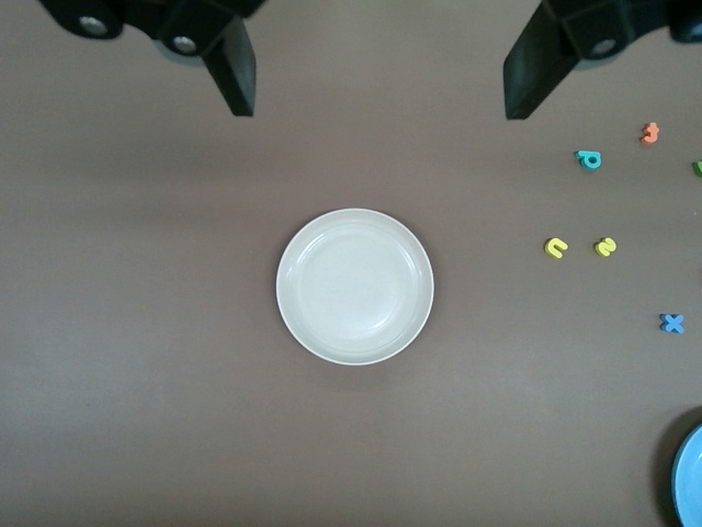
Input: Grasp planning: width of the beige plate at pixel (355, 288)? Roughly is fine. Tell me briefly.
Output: Something like 8 inches.
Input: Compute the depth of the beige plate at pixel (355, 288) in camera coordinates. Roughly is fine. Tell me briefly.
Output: About 22 inches from the camera.
